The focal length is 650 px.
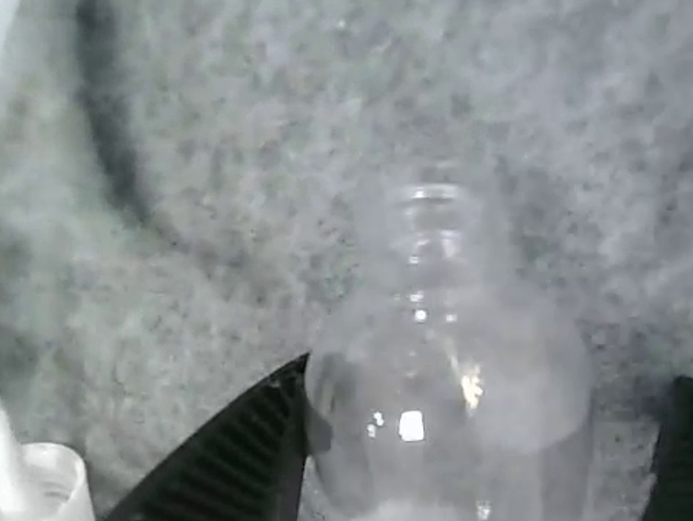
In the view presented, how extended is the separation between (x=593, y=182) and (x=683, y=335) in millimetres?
34

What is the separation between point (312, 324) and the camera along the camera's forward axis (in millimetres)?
118

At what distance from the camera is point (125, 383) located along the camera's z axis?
0.429 feet

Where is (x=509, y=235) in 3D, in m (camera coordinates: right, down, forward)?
(0.028, -0.004, 0.108)

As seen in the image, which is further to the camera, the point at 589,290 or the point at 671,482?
the point at 589,290

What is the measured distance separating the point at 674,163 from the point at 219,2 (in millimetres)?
74

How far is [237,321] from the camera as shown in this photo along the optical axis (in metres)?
0.122

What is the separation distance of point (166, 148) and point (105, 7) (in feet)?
0.072

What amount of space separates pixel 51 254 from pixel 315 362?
0.050 metres

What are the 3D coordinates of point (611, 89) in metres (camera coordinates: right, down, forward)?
(0.040, -0.026, 0.097)

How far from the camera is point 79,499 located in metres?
0.137

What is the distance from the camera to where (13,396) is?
136 millimetres

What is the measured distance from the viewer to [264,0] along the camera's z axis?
0.326ft

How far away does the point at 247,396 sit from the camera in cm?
11.3

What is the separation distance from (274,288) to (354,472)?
37 millimetres

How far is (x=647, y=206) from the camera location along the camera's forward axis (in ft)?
0.339

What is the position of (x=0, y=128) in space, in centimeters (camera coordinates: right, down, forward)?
(-5.5, -2.1, 11.1)

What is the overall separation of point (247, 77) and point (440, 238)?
4.0 cm

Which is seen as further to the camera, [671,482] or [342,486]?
[342,486]

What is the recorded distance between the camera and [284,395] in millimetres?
114
